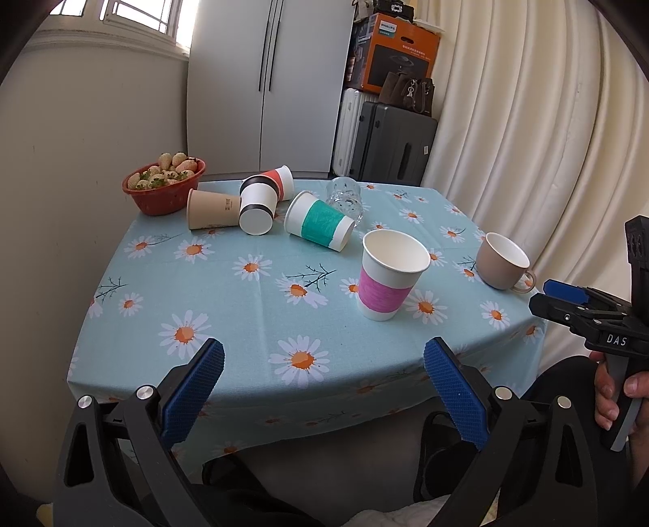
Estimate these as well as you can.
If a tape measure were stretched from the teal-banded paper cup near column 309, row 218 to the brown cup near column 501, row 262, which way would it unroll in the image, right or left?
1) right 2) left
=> 1
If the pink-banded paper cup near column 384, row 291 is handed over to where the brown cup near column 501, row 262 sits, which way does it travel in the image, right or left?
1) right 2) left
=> 1
